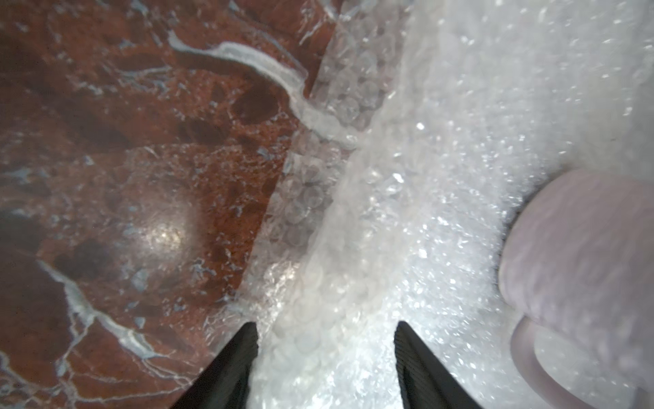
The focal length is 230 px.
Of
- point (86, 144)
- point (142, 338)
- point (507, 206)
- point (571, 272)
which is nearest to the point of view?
point (86, 144)

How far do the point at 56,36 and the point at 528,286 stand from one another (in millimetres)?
241

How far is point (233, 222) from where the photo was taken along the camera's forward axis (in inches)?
3.81

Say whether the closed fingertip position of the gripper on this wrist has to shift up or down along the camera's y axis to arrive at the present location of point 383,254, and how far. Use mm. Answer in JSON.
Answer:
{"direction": "up", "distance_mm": 23}

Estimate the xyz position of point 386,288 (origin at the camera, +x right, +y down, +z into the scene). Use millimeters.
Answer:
(36, 48, 136)

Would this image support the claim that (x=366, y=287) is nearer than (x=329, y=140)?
No

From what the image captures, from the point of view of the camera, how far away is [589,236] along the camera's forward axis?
0.119 metres

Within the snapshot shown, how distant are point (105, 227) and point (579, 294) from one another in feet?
0.723

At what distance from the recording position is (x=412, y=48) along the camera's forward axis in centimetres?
10.2

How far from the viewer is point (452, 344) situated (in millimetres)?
173

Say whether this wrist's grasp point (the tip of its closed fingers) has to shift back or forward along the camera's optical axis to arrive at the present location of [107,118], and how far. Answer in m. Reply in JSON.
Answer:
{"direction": "back", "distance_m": 0.021}

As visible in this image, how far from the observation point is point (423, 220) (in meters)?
0.132

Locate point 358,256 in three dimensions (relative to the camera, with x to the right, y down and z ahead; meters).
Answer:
(0.018, 0.027, 0.123)

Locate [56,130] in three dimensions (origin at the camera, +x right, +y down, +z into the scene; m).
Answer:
(-0.084, -0.021, 0.071)

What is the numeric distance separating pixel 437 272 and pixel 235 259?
4.82 inches

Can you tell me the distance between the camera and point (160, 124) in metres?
0.080

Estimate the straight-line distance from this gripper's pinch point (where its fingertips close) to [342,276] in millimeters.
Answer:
33

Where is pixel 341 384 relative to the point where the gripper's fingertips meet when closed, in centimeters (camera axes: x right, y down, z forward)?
(1.1, 5.8, 5.1)

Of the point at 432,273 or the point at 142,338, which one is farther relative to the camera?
the point at 432,273

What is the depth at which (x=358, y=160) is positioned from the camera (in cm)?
10.8

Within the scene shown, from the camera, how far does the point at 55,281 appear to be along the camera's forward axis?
8.2 cm

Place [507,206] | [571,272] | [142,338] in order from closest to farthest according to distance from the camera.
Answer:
1. [142,338]
2. [571,272]
3. [507,206]

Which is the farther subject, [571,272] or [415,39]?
[571,272]

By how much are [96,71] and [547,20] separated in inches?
7.97

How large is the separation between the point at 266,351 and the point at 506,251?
0.167 meters

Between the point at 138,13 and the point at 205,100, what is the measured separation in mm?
28

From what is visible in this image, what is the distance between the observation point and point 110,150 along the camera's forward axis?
0.253ft
